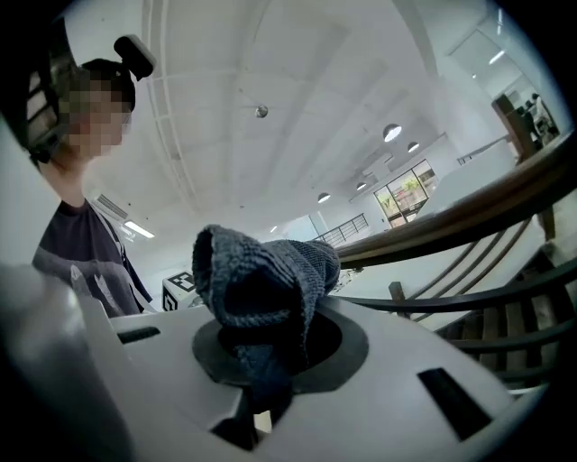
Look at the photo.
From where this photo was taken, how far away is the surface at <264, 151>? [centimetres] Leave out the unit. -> 298.0
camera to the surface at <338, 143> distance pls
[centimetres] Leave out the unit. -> 353.9
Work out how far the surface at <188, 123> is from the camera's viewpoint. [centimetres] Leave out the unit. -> 158.5
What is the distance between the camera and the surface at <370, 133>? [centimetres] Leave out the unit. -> 338.1
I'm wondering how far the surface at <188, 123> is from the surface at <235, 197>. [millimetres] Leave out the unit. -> 2654
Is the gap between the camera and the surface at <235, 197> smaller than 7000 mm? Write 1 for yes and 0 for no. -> 1
